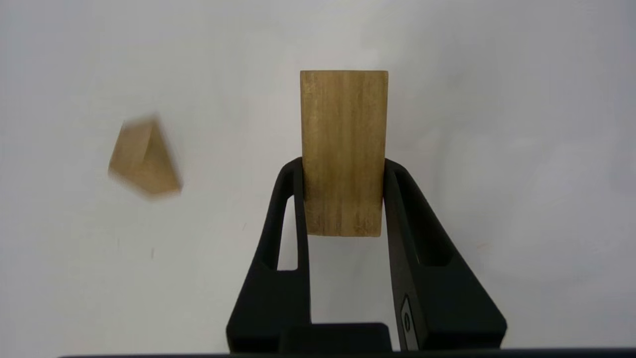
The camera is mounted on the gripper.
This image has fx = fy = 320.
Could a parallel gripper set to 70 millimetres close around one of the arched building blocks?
yes
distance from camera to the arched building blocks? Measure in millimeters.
109
